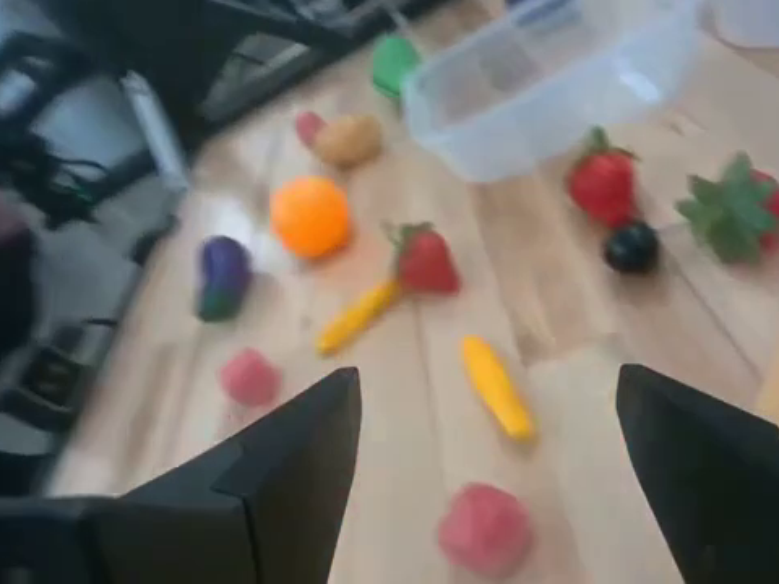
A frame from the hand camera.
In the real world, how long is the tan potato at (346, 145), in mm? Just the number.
57
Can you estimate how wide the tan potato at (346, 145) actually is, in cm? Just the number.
3.8
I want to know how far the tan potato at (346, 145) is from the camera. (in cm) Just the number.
42.4
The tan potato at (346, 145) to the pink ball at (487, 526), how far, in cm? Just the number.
33.2
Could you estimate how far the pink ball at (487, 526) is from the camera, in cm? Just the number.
17.1
